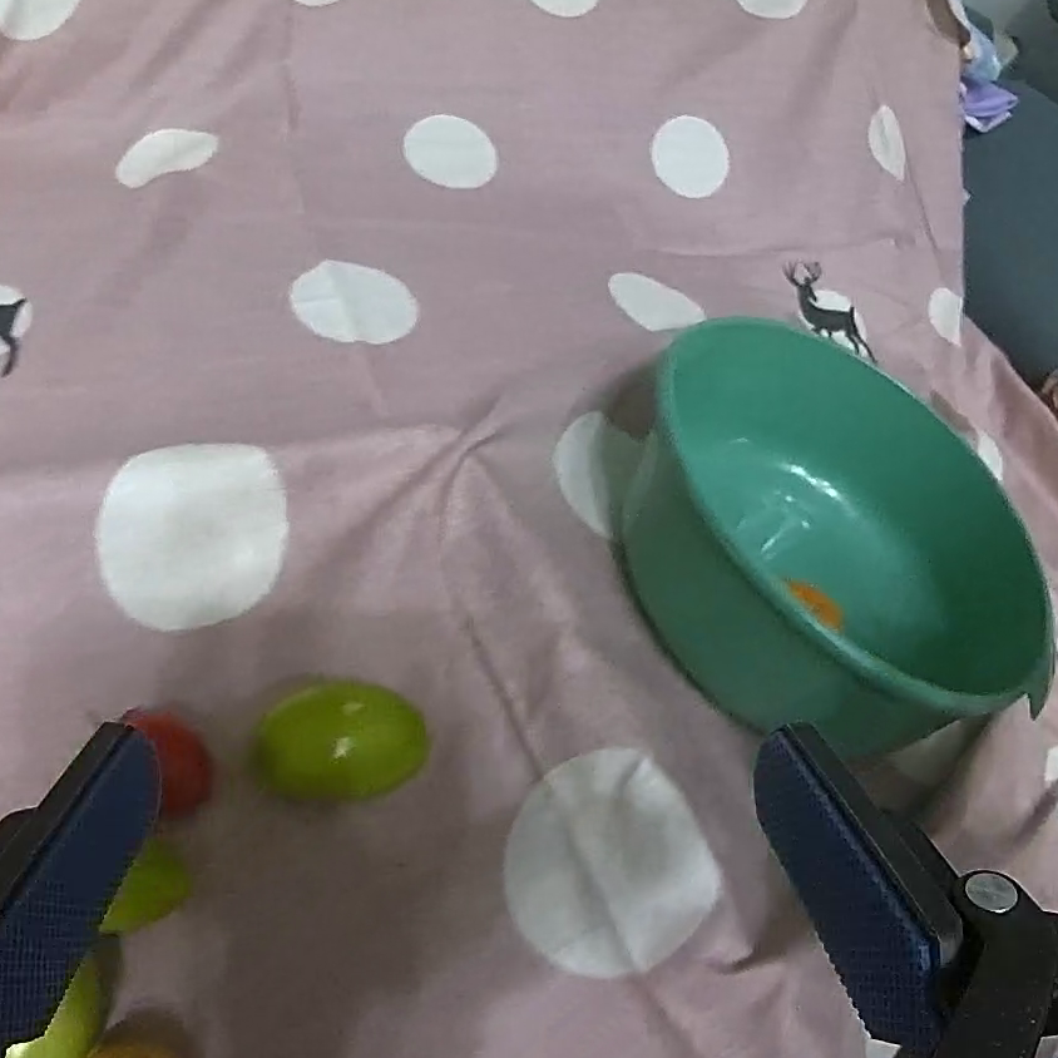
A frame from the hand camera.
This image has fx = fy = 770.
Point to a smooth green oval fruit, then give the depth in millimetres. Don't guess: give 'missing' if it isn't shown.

(342,741), 199 mm

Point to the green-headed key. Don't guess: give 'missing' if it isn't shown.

missing

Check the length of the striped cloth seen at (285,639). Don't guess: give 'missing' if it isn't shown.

missing

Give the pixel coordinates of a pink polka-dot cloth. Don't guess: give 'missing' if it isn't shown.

(342,159)

